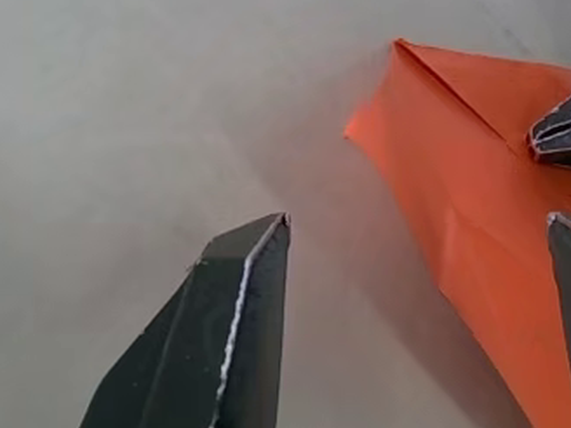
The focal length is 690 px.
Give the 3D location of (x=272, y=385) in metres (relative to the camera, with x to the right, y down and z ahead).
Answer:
(-0.001, 0.021, 0.087)

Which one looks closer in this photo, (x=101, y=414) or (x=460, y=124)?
(x=101, y=414)

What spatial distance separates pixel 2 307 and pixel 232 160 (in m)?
0.051

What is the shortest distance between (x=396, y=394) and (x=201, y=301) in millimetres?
72

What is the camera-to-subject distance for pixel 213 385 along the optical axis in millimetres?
65

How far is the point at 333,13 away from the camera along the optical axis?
0.170 metres

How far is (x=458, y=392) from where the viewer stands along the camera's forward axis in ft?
0.450

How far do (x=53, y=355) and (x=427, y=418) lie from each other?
0.228ft

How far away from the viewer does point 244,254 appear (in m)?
0.080

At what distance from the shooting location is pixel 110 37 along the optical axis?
14.7 centimetres

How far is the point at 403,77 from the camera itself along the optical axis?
16.5 cm

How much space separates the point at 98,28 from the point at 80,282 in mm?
56

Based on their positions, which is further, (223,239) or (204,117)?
(204,117)

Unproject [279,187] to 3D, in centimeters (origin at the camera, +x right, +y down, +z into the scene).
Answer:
(-0.1, -0.6, 14.4)

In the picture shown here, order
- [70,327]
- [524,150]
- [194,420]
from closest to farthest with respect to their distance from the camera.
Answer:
[194,420]
[70,327]
[524,150]

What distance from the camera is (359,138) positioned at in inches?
6.09

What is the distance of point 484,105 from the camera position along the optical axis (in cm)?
16.5

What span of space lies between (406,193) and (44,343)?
78 mm

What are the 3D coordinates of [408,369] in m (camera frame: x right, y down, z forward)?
(0.025, 0.031, 0.135)

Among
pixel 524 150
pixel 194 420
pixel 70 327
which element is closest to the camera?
pixel 194 420

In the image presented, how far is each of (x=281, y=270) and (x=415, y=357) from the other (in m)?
0.056

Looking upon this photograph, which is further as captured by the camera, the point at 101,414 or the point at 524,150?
the point at 524,150

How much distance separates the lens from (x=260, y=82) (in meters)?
0.155
